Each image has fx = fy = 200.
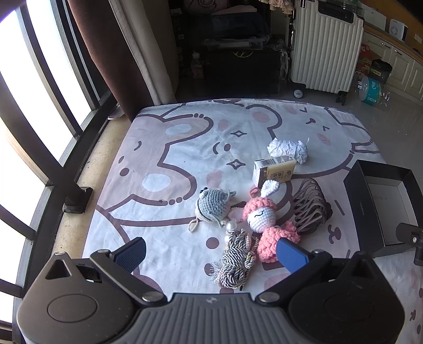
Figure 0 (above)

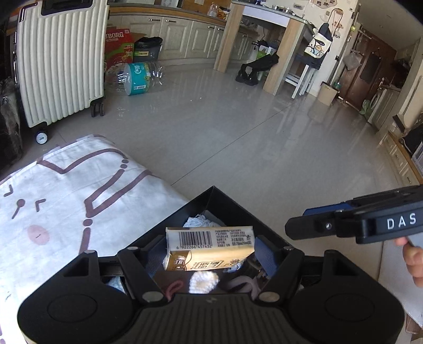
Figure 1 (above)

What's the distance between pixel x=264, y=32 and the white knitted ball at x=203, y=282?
approx. 113.2 in

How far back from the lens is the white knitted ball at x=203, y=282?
approx. 7.0 in

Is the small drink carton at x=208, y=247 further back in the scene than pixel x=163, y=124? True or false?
false

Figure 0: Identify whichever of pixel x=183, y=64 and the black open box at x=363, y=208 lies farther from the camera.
pixel x=183, y=64

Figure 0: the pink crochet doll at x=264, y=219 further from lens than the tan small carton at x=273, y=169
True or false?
false

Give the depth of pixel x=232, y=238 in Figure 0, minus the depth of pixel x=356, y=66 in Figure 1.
-82.2 in

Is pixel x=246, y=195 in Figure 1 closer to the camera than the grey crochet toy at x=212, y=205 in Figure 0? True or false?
false

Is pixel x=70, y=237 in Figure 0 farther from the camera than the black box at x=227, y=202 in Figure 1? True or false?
true

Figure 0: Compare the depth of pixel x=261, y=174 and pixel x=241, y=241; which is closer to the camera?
pixel x=241, y=241

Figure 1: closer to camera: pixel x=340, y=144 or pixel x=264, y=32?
pixel x=340, y=144

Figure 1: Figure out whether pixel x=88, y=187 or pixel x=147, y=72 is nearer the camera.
pixel x=88, y=187

